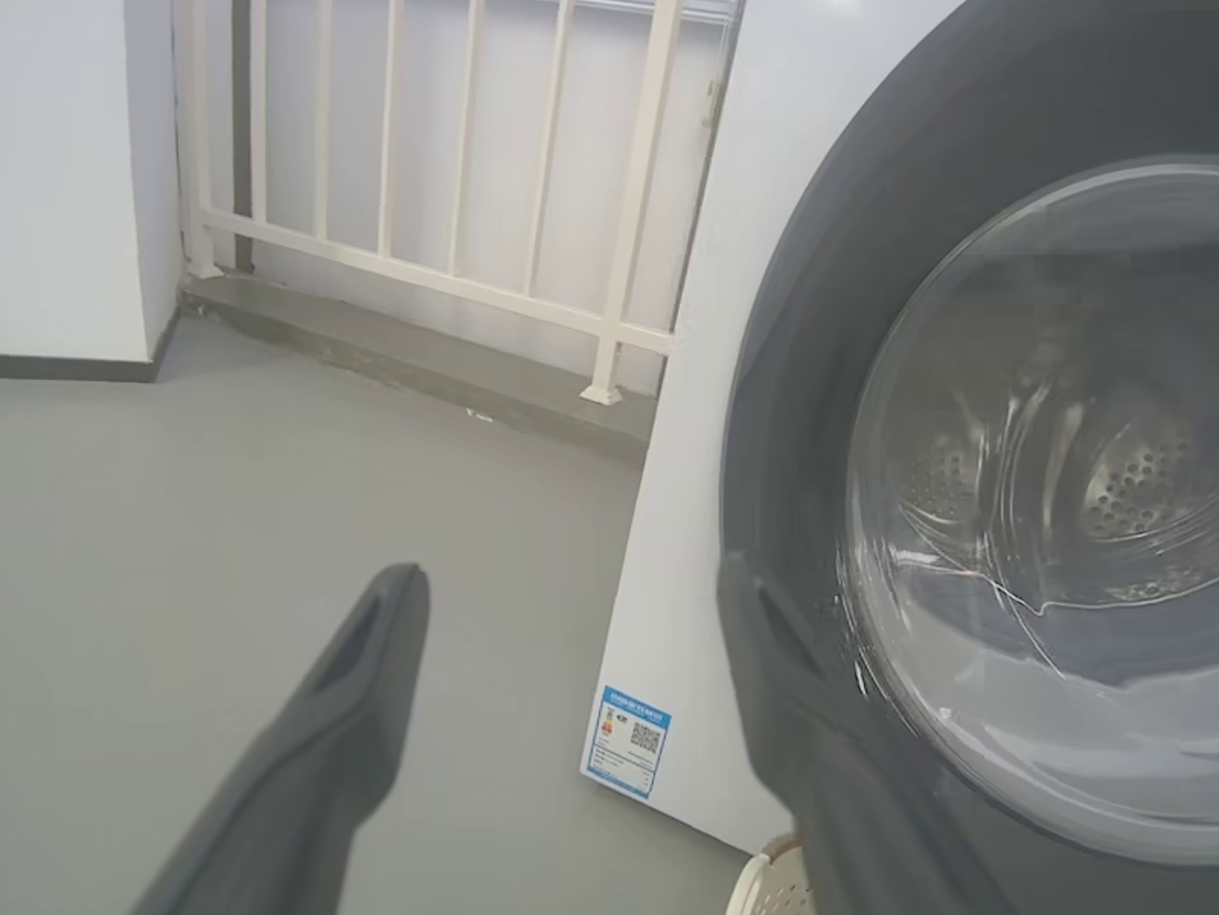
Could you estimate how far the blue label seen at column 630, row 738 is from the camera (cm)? The camera is 69.5 cm from the blue label seen at column 630, row 738.
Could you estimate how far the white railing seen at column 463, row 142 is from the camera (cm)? The camera is 156.2 cm from the white railing seen at column 463, row 142.
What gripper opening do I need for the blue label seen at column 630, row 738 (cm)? Looks like 7.0 cm.
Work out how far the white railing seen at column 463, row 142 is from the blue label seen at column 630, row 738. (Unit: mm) It's about 1340 mm.
